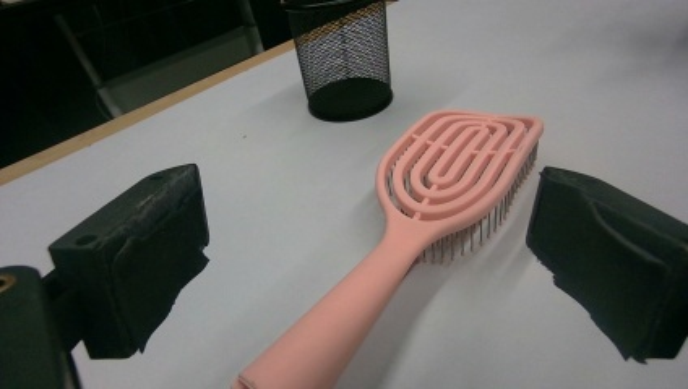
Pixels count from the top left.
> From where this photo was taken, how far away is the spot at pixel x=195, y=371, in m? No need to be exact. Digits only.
0.16
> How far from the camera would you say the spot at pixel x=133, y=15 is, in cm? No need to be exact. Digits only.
149
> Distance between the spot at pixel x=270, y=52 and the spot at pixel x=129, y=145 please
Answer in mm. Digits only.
308
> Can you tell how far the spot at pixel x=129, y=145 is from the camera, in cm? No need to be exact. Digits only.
35
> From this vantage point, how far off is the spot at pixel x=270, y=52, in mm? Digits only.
579
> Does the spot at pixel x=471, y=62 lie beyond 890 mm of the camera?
no
